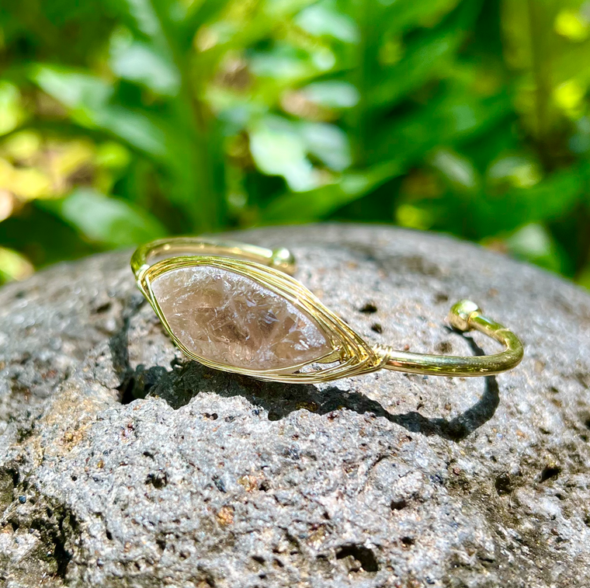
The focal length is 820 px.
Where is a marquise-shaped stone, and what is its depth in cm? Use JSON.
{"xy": [237, 320], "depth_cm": 12.9}
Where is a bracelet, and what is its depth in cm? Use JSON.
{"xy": [280, 318], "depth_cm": 12.8}
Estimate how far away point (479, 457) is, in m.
0.125
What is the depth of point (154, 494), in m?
0.117
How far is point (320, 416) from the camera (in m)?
0.124
